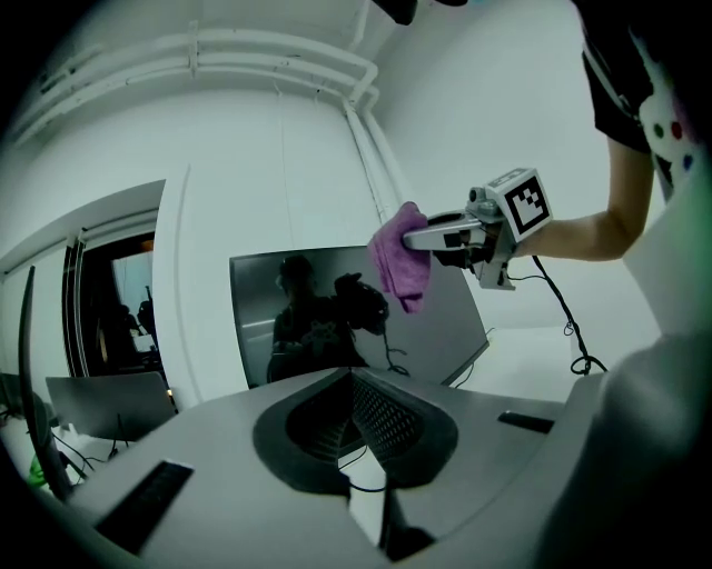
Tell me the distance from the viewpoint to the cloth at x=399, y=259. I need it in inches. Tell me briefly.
The distance between the lens and the cloth at x=399, y=259 is 9.1 in.

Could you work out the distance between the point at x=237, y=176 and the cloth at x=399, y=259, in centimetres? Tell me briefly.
The real-world distance between the point at x=237, y=176 and the cloth at x=399, y=259 is approximately 86.9 cm.

